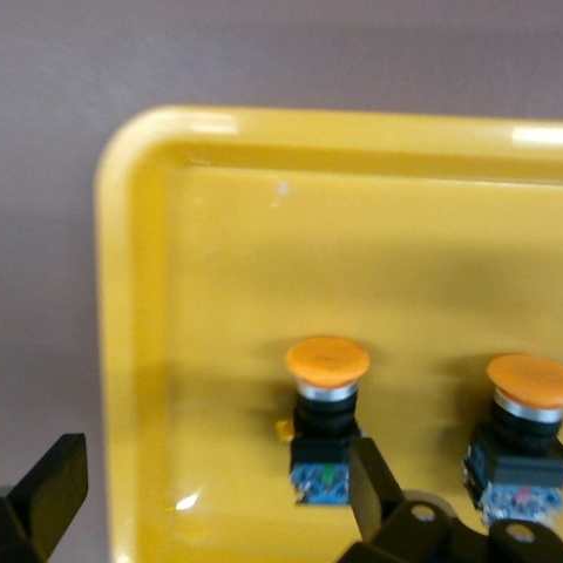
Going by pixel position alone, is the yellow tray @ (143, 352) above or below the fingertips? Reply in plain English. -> In the photo, the yellow tray @ (143, 352) is above the fingertips.
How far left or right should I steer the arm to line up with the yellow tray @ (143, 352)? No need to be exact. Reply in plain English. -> The lateral move that lines the hand up with the yellow tray @ (143, 352) is 4 cm left.
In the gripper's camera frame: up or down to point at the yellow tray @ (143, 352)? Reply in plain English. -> In the camera picture, the jaws need to travel toward the yellow tray @ (143, 352) by going up.
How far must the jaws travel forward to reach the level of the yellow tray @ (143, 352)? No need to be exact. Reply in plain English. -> The along-axis distance from the fingertips to the yellow tray @ (143, 352) works out to 6 cm.
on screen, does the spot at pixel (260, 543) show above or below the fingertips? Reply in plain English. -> The spot at pixel (260, 543) appears below the fingertips in the photo.
